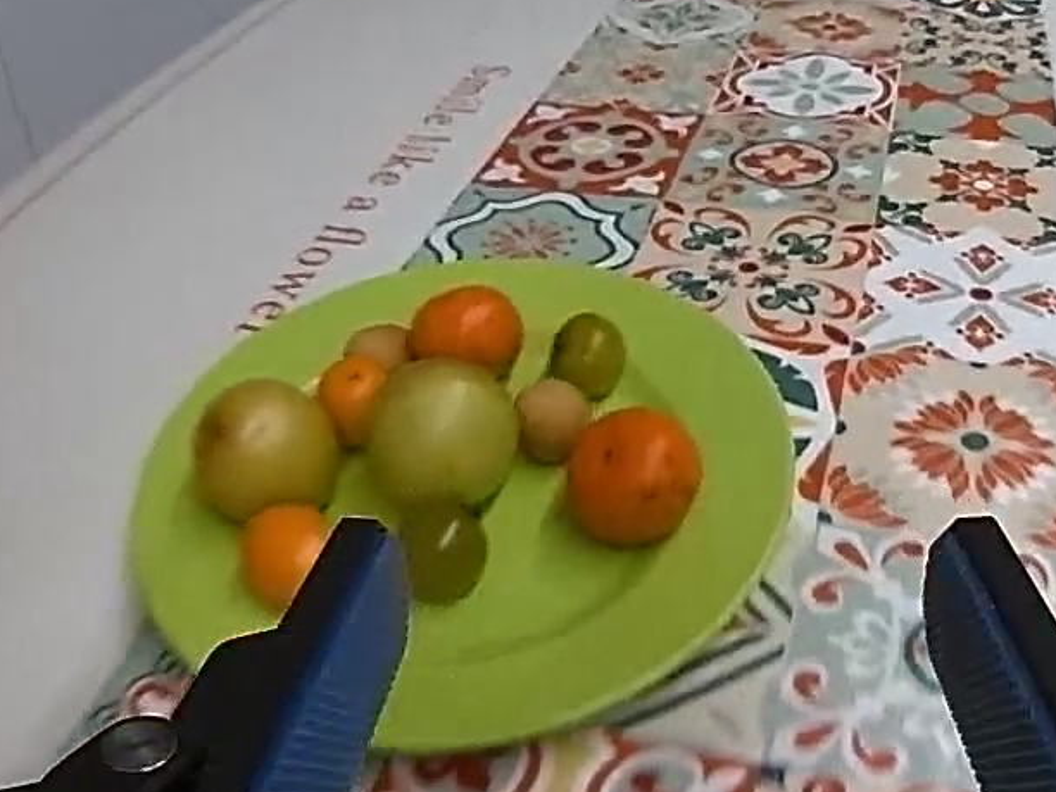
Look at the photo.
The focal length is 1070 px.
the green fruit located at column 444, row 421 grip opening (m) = 0.047
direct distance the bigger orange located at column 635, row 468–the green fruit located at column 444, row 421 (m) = 0.061
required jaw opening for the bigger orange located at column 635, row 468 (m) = 0.039
